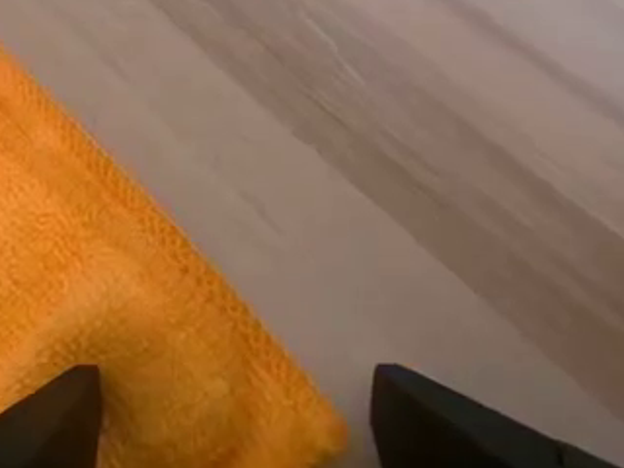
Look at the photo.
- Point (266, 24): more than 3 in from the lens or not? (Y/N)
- Y
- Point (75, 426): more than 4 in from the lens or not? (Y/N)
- N
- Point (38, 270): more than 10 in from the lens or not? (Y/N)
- N
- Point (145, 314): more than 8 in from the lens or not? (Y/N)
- N
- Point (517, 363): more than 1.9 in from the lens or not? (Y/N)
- Y
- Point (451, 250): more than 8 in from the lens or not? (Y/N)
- N
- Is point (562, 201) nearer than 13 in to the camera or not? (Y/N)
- Y
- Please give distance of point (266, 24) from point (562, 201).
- 3.0 in
